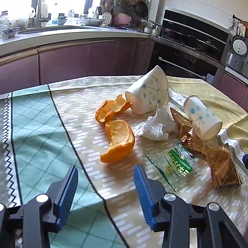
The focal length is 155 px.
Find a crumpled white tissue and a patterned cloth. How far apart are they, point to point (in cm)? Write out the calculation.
Crumpled white tissue: at (156, 125), depth ≈ 24.4 cm
Patterned cloth: at (33, 128), depth ≈ 22.3 cm
Offset in the image plane ≈ 19.5 cm
Depth offset = 24.4 − 22.3 = 2.1 cm
Total distance = √(offset in the image plane² + depth offset²) = √(19.5² + 2.1²) = 19.6 cm
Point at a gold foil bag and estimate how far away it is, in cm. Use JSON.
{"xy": [218, 163], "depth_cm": 18.7}
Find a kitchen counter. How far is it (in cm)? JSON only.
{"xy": [63, 35], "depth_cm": 58.3}
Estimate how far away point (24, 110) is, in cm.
25.3
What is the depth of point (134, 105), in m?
0.281
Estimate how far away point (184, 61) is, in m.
1.413
